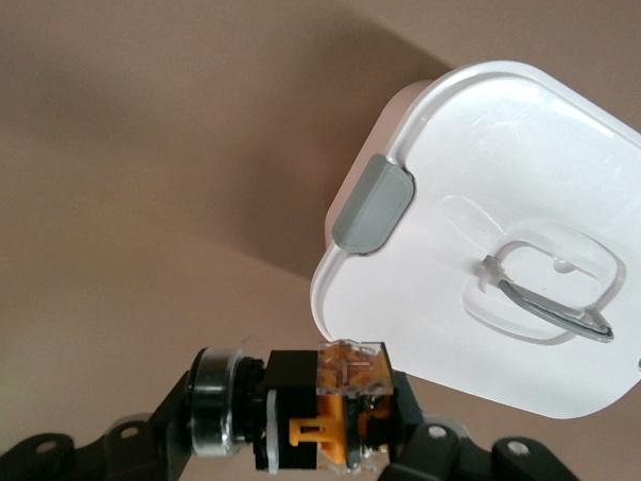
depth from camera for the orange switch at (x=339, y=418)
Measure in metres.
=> 0.12 m.
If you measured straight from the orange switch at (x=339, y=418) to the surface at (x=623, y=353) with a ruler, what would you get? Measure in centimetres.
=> 35 cm.
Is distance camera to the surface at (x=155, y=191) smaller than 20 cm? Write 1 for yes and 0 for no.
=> 0
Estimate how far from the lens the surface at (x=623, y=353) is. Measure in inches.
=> 14 in.
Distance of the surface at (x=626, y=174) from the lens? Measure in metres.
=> 0.27 m.
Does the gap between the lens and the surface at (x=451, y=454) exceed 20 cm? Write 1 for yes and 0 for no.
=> 0
